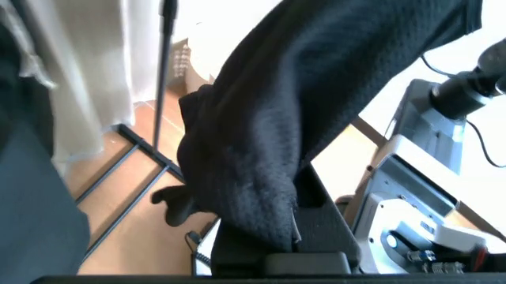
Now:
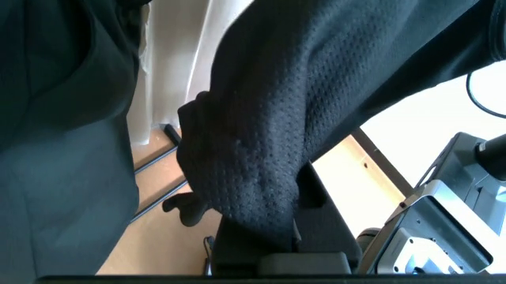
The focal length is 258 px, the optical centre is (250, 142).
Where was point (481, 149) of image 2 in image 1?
[435, 92]
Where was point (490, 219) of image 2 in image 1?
[450, 162]
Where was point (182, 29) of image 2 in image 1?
[97, 18]
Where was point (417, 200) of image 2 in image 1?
[381, 161]
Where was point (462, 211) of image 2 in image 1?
[424, 161]
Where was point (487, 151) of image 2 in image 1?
[440, 93]
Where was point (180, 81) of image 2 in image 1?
[118, 77]
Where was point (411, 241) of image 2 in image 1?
[382, 206]
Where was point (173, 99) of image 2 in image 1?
[116, 96]
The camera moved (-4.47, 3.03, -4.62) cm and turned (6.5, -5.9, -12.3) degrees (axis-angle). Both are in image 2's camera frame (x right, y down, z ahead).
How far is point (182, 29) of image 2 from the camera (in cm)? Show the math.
In image 1: (97, 18)
Lens distortion: small
Without the rotation = (97, 18) rotated by (-6.5, 5.9, 12.3) degrees = (161, 33)
Parallax in x = 161 − 182 = -21 px
Pixels from centre = 161 − 250 = -89 px
Depth = (focal length × move right − pixels from centre × move ahead) / parallax = (258 × (-4.47) − (-89) × (-4.62)) / (-21) = (-1153.26 − 411.18) / (-21) = -1564.44 / (-21) = 74.5 cm
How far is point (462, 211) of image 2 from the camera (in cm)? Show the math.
In image 1: (424, 161)
Lens distortion: small
Without the rotation = (424, 161) rotated by (-6.5, 5.9, 12.3) degrees = (458, 237)
Parallax in y = 237 − 211 = 26 px
Pixels from centre = 237 − 142 = 95 px
Depth = (focal length × move down − pixels from centre × move ahead) / parallax = (258 × 3.03 − 95 × (-4.62)) / 26 = (781.74 − (-438.9)) / 26 = 1220.64 / 26 = 46.9 cm
